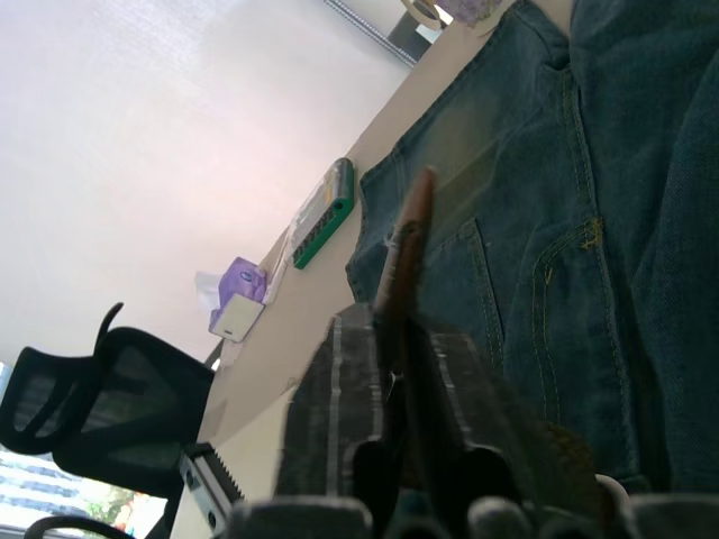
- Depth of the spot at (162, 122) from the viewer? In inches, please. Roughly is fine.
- 36 in
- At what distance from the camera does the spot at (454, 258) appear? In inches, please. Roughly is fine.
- 13 in
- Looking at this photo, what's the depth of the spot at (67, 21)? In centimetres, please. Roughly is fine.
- 81 cm
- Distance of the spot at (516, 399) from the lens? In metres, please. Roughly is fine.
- 0.07 m
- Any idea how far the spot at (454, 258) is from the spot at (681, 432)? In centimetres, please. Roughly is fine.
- 19 cm
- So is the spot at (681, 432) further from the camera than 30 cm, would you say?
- no
